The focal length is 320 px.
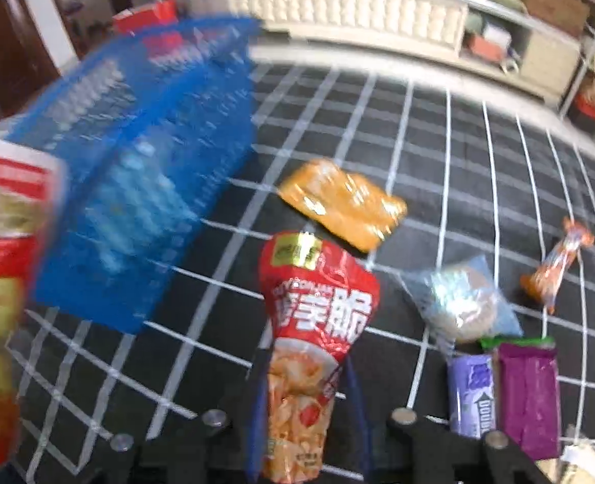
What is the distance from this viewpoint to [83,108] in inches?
9.11

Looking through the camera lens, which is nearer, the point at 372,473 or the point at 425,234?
the point at 372,473

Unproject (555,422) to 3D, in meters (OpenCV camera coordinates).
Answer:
(0.158, 0.104, 0.117)

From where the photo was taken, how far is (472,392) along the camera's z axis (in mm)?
140

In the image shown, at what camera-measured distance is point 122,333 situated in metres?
0.19

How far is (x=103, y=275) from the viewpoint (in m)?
0.16

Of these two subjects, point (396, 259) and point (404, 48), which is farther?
point (404, 48)

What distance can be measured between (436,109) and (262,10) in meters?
1.44

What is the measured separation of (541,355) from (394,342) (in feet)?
0.33

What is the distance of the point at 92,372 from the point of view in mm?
176

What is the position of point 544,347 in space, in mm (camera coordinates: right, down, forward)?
(159, 63, 146)

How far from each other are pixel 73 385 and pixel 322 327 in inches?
7.95

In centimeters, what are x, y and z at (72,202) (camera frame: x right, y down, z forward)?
(-10.3, -2.1, 11.7)

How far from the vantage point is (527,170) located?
253mm

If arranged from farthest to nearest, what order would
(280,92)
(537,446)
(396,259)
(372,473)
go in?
(280,92) → (396,259) → (537,446) → (372,473)

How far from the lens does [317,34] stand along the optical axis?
130.4 centimetres

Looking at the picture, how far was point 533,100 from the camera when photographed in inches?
43.15

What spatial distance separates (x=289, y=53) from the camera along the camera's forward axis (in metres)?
1.32

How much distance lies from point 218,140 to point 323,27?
1432 mm

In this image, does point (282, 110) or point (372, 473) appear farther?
point (282, 110)

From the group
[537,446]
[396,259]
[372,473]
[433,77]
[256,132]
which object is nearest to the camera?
[372,473]

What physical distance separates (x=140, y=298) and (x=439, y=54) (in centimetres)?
155.0

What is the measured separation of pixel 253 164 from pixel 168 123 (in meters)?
0.11
